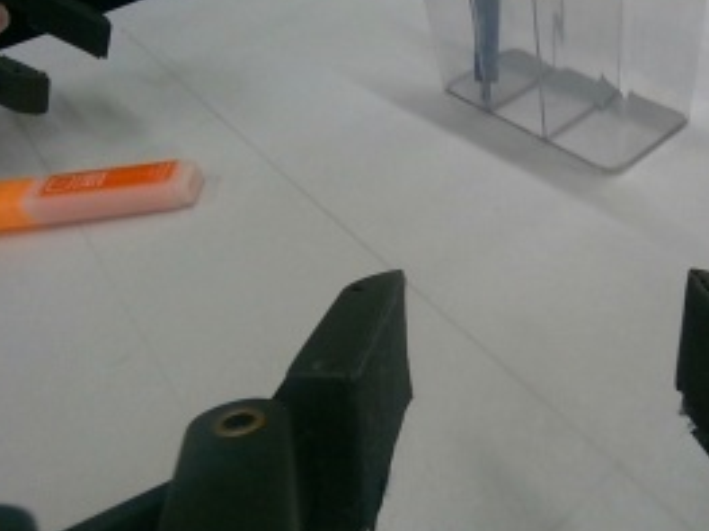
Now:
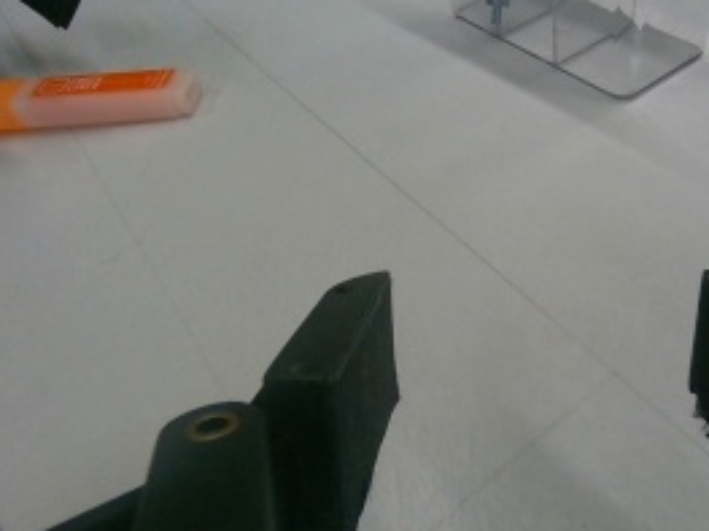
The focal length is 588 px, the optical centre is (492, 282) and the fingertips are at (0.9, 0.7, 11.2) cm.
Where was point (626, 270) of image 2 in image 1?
[622, 352]
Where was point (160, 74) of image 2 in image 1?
[162, 166]
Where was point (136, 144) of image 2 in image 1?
[140, 236]
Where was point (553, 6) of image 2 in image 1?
[540, 77]
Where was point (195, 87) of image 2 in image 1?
[197, 176]
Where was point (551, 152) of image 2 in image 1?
[544, 230]
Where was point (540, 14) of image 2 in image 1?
[527, 86]
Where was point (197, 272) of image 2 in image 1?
[204, 370]
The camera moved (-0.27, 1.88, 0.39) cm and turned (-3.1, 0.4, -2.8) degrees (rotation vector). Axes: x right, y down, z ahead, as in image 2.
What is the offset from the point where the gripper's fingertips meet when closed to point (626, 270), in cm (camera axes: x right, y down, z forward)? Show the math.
Match in image 1: (622, 352)
Lens distortion: small
With the camera's turn undone = (622, 352) rotated by (3.1, -0.4, 2.8) degrees = (614, 326)
Shift in y = 326 - 270 = 56 px
Pixels from centre = 326 - 282 = 44 px
Depth = (focal length · move down - pixels from centre · move ahead) / shift = (588 · 1.88 - 44 · 0.39) / 56 = (1105.44 - 17.16) / 56 = 1088.28 / 56 = 19.4 cm
Right of the camera = (x - centre x) · depth / focal length = (626 - 492) · 19.4 / 588 = 4.4 cm
Down from the camera = (y - centre y) · depth / focal length = (270 - 282) · 19.4 / 588 = -0.4 cm
Offset = (right, down, depth) - fingertips = (4.4, -0.4, 19.4) - (0.9, 0.7, 11.2) = (3.5, -1.1, 8.2) cm
Between the fingers? no
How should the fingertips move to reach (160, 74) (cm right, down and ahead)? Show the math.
Match in image 1: (162, 166)
Lens distortion: small
With the camera's turn undone = (162, 166) rotated by (3.1, -0.4, 2.8) degrees = (159, 116)
Shift in y = 116 - 74 = 42 px
Pixels from centre = 116 - 282 = -166 px
Depth = (focal length · move down - pixels from centre · move ahead) / shift = (588 · 1.88 - (-166) · 0.39) / 42 = (1105.44 - (-64.74)) / 42 = 1170.18 / 42 = 27.9 cm
Right of the camera ≈ -15.9 cm
Down from the camera ≈ -10.0 cm
Offset = (right, down, depth) - fingertips = (-15.9, -10.0, 27.9) - (0.9, 0.7, 11.2) = (-16.8, -10.7, 16.7) cm
Between the fingers? no
